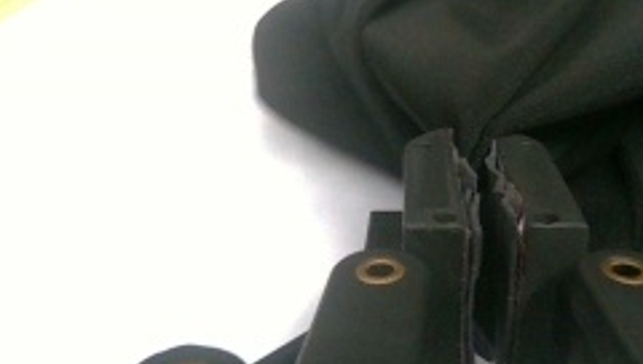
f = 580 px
Which is at less depth: the spot at (558,282) or the spot at (352,38)?
the spot at (558,282)
the depth at the spot at (103,349)? Roughly is fine.
7 inches
is the spot at (253,282) behind the spot at (400,132) depth-wise
yep
Camera distance of the spot at (617,4)? Roughly is fine.
6 inches
How far away from the viewer does the spot at (269,159) sit? Roughly is fine.
8 inches
